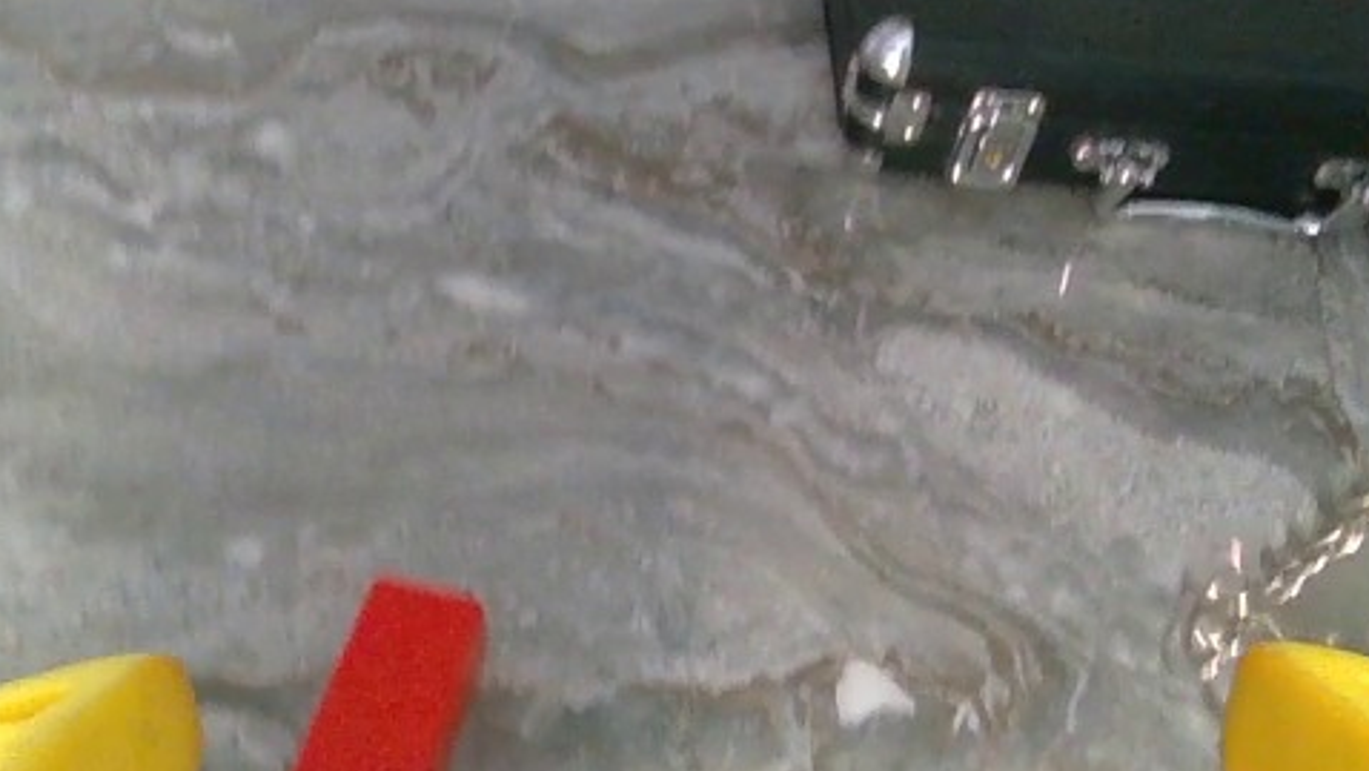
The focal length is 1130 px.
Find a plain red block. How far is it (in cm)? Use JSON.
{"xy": [385, 715], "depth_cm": 26.4}
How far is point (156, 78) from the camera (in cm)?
44.1
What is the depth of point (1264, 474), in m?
0.370
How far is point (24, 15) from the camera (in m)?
0.457
